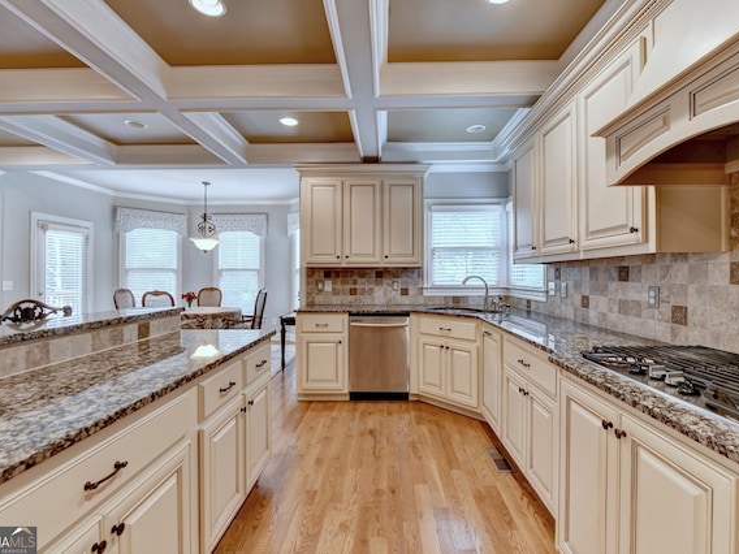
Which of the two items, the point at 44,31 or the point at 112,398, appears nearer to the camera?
the point at 112,398

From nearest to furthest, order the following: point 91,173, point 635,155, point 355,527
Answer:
point 635,155 → point 355,527 → point 91,173

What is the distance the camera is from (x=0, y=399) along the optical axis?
3.56ft

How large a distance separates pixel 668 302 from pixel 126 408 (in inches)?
89.1

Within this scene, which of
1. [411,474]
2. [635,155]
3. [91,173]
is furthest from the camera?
[91,173]

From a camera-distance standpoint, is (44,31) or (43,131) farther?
(43,131)

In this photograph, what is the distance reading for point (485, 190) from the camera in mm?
4187

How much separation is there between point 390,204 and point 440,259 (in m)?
0.87

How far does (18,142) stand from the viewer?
4.18 meters

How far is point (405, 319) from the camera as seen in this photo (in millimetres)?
3641

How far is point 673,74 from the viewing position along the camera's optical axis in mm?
1089

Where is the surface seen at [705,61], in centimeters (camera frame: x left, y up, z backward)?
(-90, 58, -101)

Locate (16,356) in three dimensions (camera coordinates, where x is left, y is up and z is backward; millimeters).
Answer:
(1268, -287, -1357)

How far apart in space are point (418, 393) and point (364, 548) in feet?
6.47

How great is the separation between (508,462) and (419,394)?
4.02 ft

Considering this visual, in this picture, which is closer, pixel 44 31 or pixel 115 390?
pixel 115 390

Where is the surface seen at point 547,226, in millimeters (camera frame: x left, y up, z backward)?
(-1167, 329, -2472)

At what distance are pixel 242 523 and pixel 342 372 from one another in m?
1.86

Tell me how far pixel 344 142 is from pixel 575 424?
334 centimetres

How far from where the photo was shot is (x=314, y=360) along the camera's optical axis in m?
3.70

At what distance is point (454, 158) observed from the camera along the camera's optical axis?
399 cm

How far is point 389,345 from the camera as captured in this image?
366cm

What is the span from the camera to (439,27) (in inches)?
85.5
